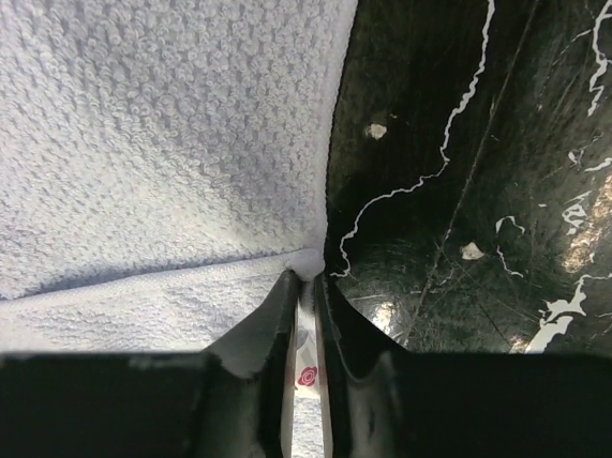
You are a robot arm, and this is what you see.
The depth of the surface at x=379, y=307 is 15.1 centimetres.
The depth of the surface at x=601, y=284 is 12.5 centimetres.
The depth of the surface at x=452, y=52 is 10.2 centimetres.
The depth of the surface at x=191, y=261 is 14.9 centimetres.
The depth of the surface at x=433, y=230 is 13.0 centimetres.
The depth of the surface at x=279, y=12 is 10.2 centimetres.
